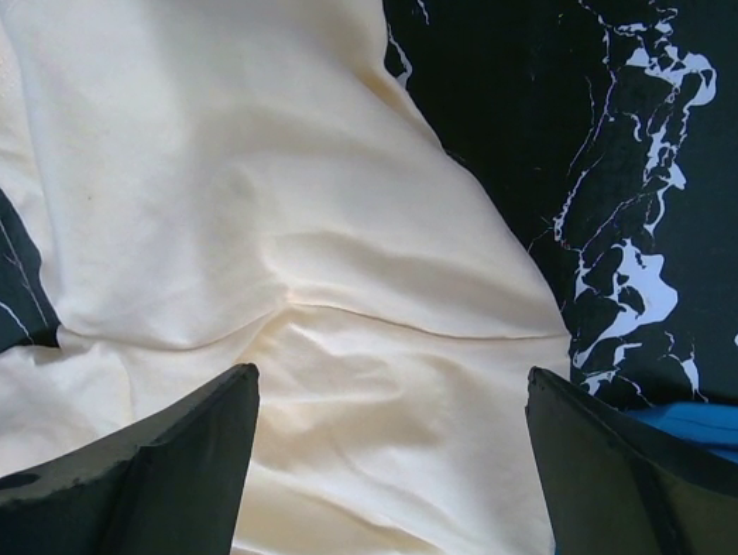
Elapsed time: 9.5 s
### Could you estimate how far the cloth at (291, 175) is from the camera (mm)?
Around 187 millimeters.

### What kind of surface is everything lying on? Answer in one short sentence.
It is a black surface with a white, marble-like pattern.

### i need the depth for the point at (13, 478)
(Unit: mm)
Around 79 millimeters.

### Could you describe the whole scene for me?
A cream-coloured piece of fabric with a seam running across it is spread over a black, marble-patterned surface. Two dark gripper fingers reach in from the bottom corners, and a bit of something blue shows at the lower right.

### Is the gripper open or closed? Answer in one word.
Open

### Tell me the distance from the viewpoint to the point at (154, 230). (Unit: mm)
Around 194 millimeters.

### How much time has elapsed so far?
9.5 seconds

